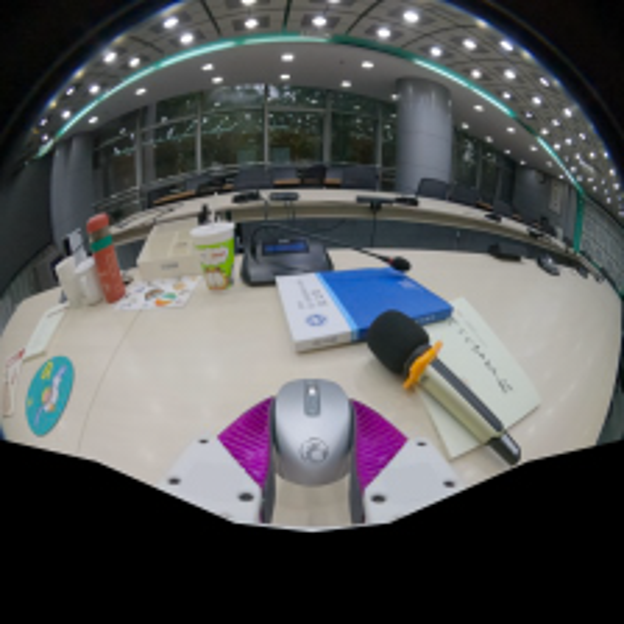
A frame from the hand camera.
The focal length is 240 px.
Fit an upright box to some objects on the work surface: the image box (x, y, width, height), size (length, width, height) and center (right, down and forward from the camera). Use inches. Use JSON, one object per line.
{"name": "black conference microphone", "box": [368, 312, 153, 153], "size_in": [11.0, 1.9, 2.9], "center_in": [6.7, 4.0, 9.1]}

